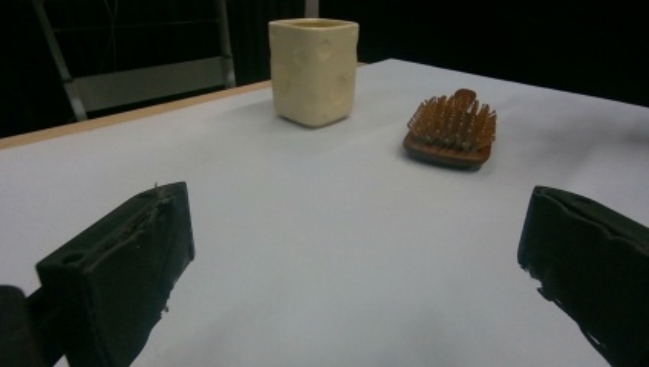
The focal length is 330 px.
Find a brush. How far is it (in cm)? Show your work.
Location: (452, 130)
Edges: (412, 116), (495, 137)
Size in the image = √((495 − 412)² + (137 − 116)²) = 86 px
Physical size ≈ 8.5 cm
Depth = focal length × physical size / size in the image = 330 × 8.5 / 86 = 32.6 cm
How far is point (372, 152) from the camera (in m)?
0.35
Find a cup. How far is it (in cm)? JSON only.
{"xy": [314, 71], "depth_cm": 35.3}
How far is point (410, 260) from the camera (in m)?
0.21
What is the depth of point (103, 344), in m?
0.06
